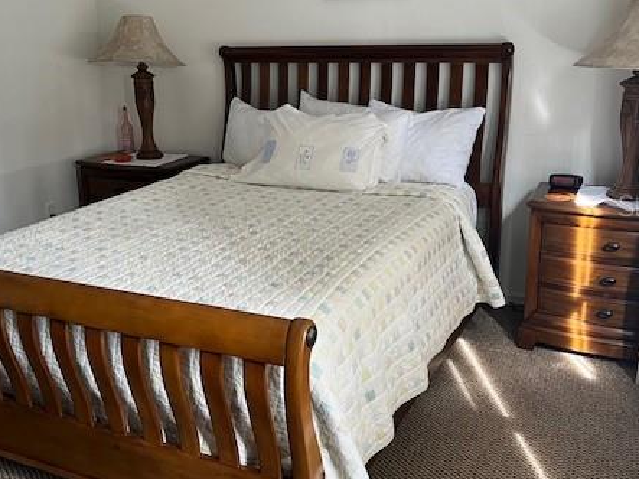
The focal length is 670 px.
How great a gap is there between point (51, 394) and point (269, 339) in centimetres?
73

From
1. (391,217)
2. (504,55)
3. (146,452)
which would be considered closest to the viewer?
(146,452)

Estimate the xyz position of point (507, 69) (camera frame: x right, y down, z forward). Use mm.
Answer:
(811, -735, 2899)

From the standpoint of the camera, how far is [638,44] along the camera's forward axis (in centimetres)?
238

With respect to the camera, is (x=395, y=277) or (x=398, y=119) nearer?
(x=395, y=277)

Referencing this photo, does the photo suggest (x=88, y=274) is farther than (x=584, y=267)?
No

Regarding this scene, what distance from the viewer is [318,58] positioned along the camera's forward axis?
3228mm

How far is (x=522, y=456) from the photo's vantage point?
7.08 feet

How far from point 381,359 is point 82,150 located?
104 inches

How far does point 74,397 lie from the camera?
1.70m

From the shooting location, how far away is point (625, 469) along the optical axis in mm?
2099

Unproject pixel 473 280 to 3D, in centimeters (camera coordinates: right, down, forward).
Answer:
(62, 16, 273)

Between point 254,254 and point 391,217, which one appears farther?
point 391,217

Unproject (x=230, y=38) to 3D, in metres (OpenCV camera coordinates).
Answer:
(-0.48, -1.07, 3.50)

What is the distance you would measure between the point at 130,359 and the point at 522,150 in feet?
7.04

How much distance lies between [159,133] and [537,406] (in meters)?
2.53

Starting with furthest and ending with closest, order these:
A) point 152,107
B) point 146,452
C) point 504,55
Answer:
point 152,107 > point 504,55 > point 146,452

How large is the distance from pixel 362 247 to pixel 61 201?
2.29 meters

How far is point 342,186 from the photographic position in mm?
2799

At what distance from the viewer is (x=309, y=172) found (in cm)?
284

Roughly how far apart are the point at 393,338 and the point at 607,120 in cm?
160

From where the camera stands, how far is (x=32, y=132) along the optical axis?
11.4 feet

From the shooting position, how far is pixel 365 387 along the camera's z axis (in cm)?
175
